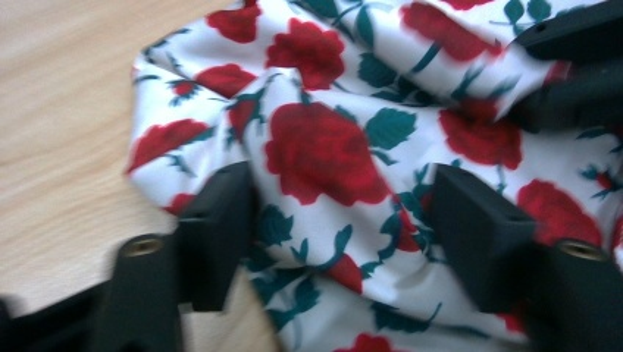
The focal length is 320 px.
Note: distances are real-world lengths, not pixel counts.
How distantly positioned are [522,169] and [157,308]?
0.363ft

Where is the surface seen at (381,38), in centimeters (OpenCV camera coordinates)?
(2.2, -4.4, 10.2)

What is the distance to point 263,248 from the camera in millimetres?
90

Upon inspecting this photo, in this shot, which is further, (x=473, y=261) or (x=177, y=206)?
(x=177, y=206)

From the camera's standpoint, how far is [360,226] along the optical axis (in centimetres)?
7.7

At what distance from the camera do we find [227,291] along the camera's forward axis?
7.5 centimetres

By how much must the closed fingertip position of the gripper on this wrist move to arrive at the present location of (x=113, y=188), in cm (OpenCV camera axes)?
(-8.6, -0.3, 1.0)

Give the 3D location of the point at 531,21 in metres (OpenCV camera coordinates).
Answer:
(0.099, -0.070, 0.142)

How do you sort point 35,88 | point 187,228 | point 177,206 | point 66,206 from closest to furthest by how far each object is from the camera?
1. point 187,228
2. point 177,206
3. point 66,206
4. point 35,88

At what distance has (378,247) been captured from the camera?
0.08 m

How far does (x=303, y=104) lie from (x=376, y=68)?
4.4 cm

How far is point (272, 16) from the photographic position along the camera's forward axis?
109mm

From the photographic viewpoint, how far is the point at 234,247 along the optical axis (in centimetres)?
7.8

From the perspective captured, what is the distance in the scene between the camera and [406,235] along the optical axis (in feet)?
0.27

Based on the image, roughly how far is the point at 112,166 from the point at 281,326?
9.4 cm

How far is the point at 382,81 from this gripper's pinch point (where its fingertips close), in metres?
0.04

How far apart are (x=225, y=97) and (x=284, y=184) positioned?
0.05 meters

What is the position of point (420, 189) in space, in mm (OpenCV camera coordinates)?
(35, 4, 101)

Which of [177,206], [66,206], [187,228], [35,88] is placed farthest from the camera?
[35,88]

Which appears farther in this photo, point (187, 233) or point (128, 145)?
point (128, 145)

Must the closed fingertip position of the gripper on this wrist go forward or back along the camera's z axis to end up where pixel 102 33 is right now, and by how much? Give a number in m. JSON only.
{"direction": "forward", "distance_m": 0.050}

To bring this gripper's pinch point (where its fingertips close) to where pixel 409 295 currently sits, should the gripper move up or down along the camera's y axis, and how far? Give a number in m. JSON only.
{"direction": "down", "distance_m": 0.023}

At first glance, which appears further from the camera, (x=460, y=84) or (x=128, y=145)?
(x=128, y=145)

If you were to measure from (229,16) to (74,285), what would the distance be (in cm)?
10.7

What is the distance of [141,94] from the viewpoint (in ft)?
0.36

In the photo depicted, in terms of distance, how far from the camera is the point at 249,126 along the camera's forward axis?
9.2cm

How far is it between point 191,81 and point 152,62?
0.02 metres
